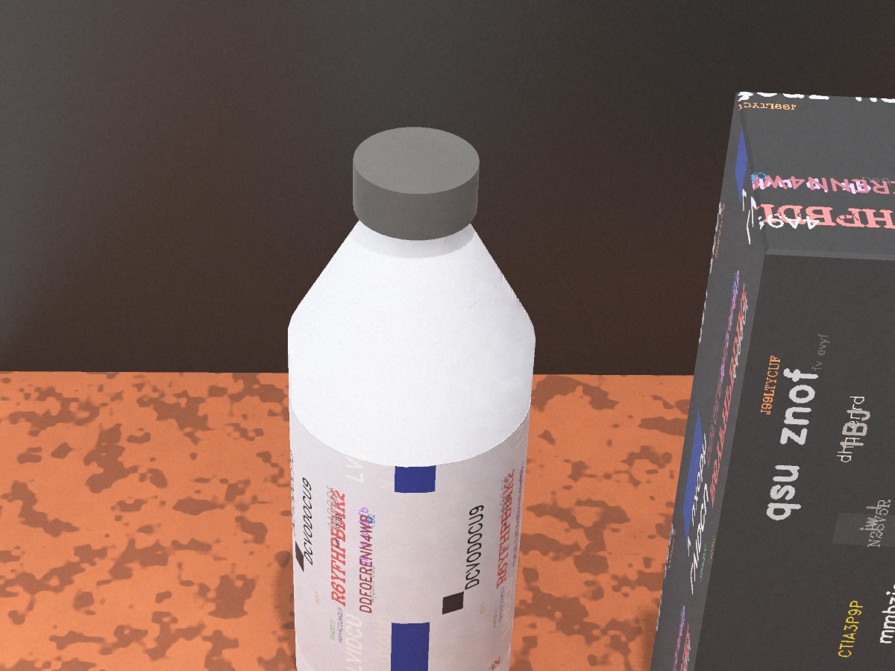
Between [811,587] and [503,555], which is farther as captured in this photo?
[503,555]

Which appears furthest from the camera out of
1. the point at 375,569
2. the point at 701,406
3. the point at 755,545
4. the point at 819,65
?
the point at 819,65

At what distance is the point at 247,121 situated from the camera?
1.883 feet

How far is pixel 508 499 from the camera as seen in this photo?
47.1 cm

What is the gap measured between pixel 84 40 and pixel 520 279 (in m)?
0.17

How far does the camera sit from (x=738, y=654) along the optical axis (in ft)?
1.34

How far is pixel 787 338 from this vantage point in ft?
1.16

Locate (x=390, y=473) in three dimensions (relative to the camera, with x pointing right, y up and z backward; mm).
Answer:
(-14, -34, -447)

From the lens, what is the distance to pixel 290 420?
0.47 m

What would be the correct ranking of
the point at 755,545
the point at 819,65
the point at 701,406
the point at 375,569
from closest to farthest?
1. the point at 755,545
2. the point at 701,406
3. the point at 375,569
4. the point at 819,65

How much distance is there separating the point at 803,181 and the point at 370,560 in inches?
6.52

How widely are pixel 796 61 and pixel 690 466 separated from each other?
0.18m

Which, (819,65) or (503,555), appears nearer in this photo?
(503,555)

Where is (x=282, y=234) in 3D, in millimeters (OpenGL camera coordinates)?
(-55, 34, -601)

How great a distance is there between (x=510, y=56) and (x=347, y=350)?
0.16 m

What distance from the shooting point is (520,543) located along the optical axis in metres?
0.57

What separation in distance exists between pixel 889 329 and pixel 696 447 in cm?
8.5

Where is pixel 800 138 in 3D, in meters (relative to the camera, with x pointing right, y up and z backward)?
(0.073, 0.041, -0.374)

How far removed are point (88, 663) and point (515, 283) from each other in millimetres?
193

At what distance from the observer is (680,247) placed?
1.999 feet

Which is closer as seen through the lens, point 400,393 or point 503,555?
point 400,393

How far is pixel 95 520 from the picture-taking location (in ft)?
1.88

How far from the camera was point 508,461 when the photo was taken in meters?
0.46
